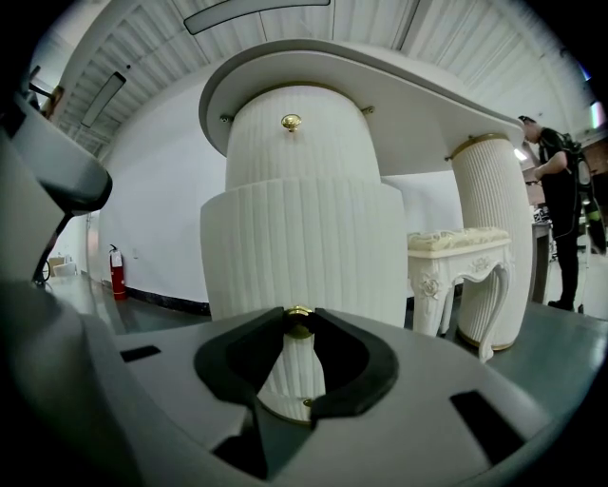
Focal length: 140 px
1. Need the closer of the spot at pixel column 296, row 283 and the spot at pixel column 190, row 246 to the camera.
the spot at pixel column 296, row 283
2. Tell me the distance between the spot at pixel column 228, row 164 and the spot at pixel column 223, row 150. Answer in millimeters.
231 mm
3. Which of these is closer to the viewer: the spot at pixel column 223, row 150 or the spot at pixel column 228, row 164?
the spot at pixel column 228, row 164
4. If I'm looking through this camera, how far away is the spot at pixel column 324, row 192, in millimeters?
117 mm
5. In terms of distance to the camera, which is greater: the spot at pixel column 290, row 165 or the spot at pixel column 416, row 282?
the spot at pixel column 416, row 282
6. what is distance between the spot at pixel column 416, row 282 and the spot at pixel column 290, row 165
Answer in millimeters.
285 mm
